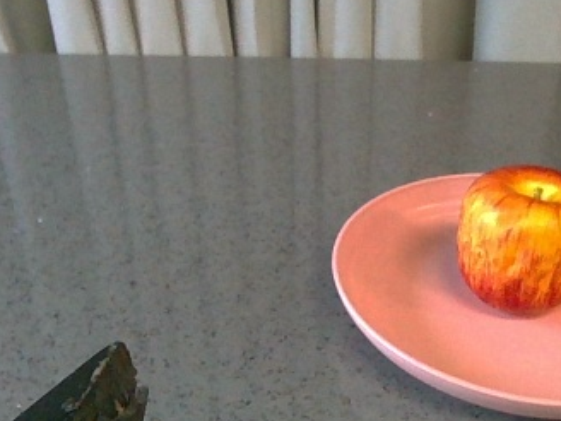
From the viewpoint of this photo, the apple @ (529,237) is 30cm away.
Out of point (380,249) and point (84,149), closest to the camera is point (380,249).
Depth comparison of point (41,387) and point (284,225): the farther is point (284,225).
